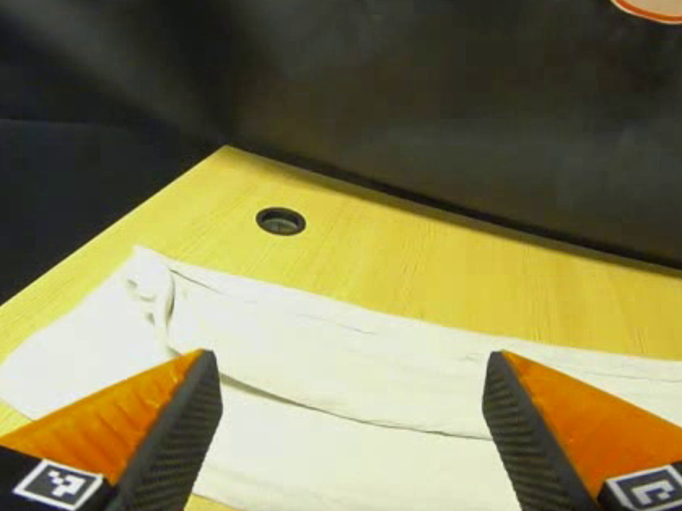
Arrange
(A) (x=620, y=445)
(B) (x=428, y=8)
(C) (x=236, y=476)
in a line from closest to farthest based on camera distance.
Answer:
(A) (x=620, y=445) → (C) (x=236, y=476) → (B) (x=428, y=8)

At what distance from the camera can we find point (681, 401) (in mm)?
401

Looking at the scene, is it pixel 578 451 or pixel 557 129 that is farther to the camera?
pixel 557 129

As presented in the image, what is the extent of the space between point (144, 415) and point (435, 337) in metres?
0.361

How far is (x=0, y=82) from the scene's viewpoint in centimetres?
52.2

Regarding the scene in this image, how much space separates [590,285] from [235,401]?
1.350 ft

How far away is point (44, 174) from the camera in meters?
0.618

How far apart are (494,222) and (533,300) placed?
0.149 meters

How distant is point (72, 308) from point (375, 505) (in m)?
0.286

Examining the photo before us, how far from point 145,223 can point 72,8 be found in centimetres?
29.8

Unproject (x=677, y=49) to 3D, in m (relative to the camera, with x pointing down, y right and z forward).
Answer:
(-0.214, 0.341, 0.404)

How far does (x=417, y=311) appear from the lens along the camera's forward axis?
481 mm

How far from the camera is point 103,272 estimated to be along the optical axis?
441mm

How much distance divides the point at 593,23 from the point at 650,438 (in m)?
0.463

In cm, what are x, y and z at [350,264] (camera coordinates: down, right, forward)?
(1.1, 1.0, 52.4)

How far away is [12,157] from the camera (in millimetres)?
589

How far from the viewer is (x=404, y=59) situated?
48.3 centimetres

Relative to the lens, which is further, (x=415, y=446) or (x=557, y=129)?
(x=557, y=129)

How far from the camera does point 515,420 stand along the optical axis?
0.410 ft

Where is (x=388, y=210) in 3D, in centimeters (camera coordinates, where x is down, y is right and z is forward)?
(-6.0, 5.6, 61.7)

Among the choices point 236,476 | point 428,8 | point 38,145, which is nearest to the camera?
point 236,476

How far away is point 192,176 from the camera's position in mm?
601
